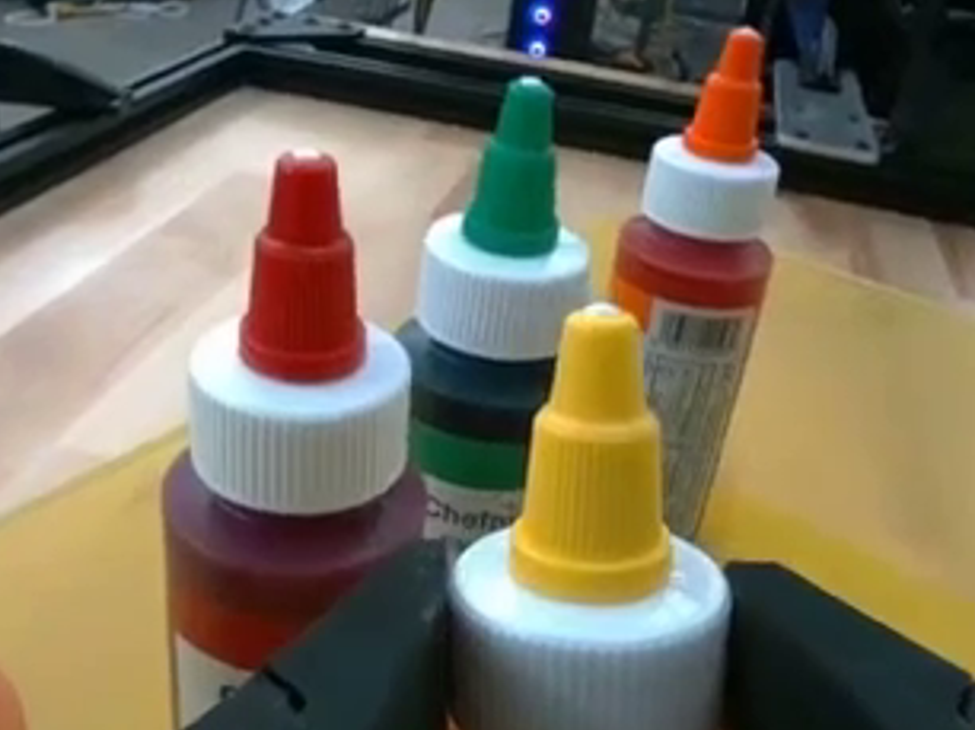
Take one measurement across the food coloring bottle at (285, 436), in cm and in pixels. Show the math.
True size: about 2.5 cm
Endpoints: (190, 442), (407, 430)
Size in the image = sqrt((407 - 190)^2 + (442 - 430)^2) = 217 px
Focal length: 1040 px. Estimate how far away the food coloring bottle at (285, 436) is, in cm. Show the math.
Distance = focal length * true size / size in the image = 1040 * 2.5 / 217 = 12.0 cm
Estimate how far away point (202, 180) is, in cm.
42.9
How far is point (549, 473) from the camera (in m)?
0.093
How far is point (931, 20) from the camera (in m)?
0.472
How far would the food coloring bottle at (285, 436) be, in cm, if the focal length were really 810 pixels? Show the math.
Distance = focal length * true size / size in the image = 810 * 2.5 / 217 = 9.3 cm
